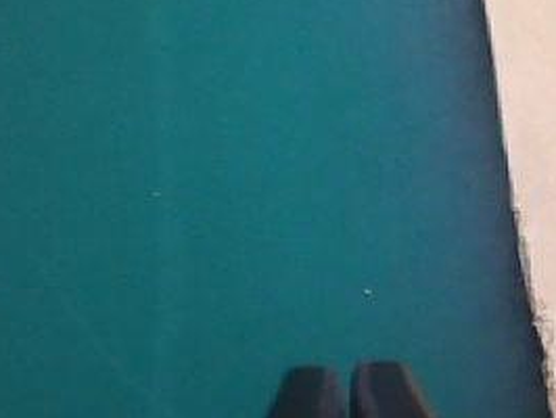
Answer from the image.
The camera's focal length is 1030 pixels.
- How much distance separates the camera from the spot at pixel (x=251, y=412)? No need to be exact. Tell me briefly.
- 328mm.
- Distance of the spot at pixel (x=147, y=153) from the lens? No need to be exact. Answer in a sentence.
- The spot at pixel (x=147, y=153) sits about 359mm away.
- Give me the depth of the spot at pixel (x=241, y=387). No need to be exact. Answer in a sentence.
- It's roughly 330mm from the lens.
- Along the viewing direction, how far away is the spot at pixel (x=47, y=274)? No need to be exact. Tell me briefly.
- Maybe 356mm.
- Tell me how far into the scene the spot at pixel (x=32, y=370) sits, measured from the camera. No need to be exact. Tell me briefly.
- About 348mm.
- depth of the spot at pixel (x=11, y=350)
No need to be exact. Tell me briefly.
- 351mm from the camera.
